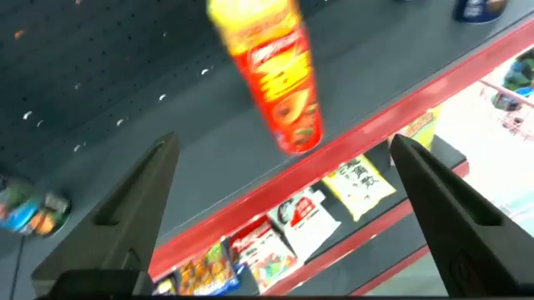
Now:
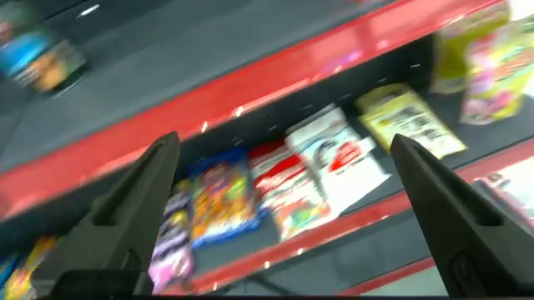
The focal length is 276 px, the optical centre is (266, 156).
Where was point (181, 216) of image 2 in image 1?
[169, 282]
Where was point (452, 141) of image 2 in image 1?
[385, 185]
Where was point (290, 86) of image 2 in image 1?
[242, 224]
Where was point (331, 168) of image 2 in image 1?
[292, 223]
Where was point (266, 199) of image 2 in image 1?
[241, 258]
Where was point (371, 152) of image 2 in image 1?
[321, 204]
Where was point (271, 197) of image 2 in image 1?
[245, 255]
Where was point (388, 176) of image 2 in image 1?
[339, 223]
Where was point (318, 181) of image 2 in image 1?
[283, 235]
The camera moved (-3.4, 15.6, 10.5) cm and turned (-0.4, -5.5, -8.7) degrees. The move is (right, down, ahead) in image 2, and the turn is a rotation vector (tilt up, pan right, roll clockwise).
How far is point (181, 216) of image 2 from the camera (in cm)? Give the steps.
Match in image 1: (169, 282)
Lens distortion: small
Without the rotation = (169, 282) rotated by (0.4, 5.5, 8.7) degrees = (181, 262)
Parallax in y = 262 - 216 = 46 px
Pixels from centre = 262 - 156 = 106 px
Depth = (focal length * move down - pixels from centre * move ahead) / parallax = (276 * 15.6 - 106 * 10.5) / 46 = (4305.6 - 1113) / 46 = 3192.6 / 46 = 69.4 cm
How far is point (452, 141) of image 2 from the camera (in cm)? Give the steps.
Match in image 1: (385, 185)
Lens distortion: small
Without the rotation = (385, 185) rotated by (0.4, 5.5, 8.7) degrees = (412, 205)
Parallax in y = 205 - 141 = 64 px
Pixels from centre = 205 - 156 = 49 px
Depth = (focal length * move down - pixels from centre * move ahead) / parallax = (276 * 15.6 - 49 * 10.5) / 64 = (4305.6 - 514.5) / 64 = 3791.1 / 64 = 59.2 cm
